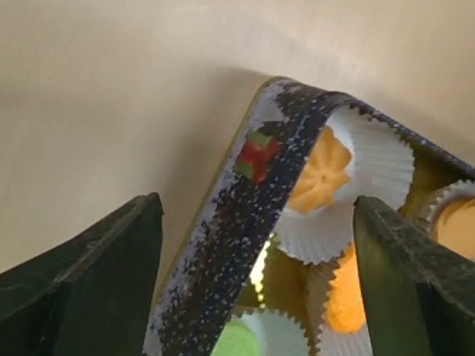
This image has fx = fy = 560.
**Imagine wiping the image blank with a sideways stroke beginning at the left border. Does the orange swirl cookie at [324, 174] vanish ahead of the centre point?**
No.

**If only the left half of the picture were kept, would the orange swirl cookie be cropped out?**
Yes.

